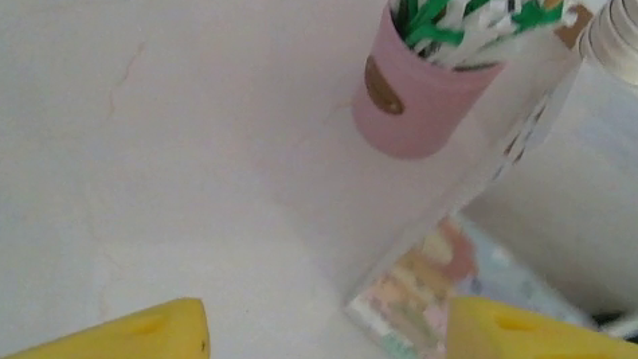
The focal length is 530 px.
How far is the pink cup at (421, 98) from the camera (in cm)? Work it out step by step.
Real size ≈ 9.1 cm
Opposite edges: (365, 70), (461, 118)
Size in the image = √((461 − 365)² + (118 − 70)²) = 107 px
Depth = focal length × real size / size in the image = 530 × 9.1 / 107 = 45.1 cm
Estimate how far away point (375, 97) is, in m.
0.46
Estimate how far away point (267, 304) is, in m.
0.44
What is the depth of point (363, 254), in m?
0.47
